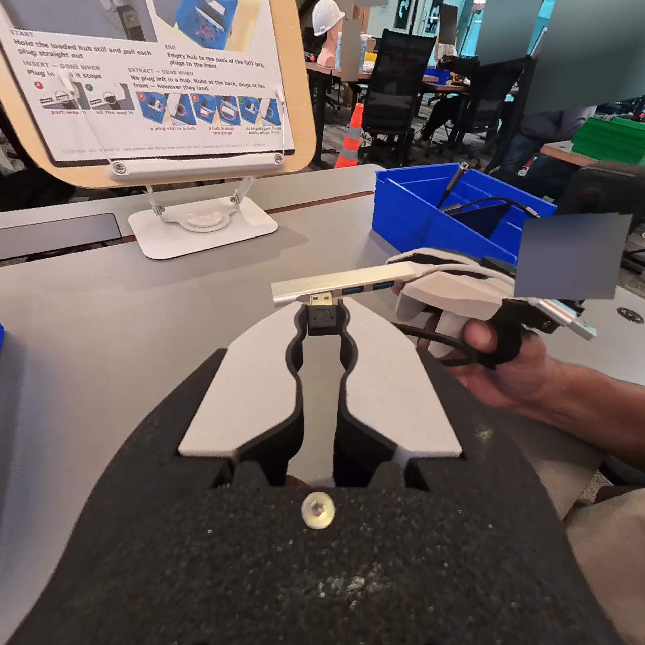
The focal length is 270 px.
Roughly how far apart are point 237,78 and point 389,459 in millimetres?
464

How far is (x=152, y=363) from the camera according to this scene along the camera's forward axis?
0.946 feet

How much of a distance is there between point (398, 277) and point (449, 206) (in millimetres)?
471

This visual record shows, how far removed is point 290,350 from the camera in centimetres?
9.4

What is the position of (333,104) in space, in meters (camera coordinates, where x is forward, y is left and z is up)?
(4.708, -0.196, 3.790)

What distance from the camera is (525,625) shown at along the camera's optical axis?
0.037 meters

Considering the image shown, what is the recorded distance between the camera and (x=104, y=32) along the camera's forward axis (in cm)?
28.1

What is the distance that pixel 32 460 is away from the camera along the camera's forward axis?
0.219 meters

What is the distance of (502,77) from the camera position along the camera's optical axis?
2.648m

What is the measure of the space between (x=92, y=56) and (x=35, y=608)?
44.5cm

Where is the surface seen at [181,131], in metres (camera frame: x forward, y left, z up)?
(0.331, 0.172, 0.234)

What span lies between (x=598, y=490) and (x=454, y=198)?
1.694ft

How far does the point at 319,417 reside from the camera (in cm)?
26.6

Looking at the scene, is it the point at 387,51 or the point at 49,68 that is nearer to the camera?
the point at 49,68

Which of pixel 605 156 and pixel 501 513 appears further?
pixel 605 156

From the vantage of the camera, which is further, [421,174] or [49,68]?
[421,174]

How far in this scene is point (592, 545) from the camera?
19.8 centimetres

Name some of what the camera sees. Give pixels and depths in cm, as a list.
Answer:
- white stand (195,223): 46.7 cm
- silver hub (342,281): 15.4 cm
- black USB plug (323,320): 13.1 cm
- grey table (104,314): 32.9 cm
- blue bin (412,216): 42.7 cm
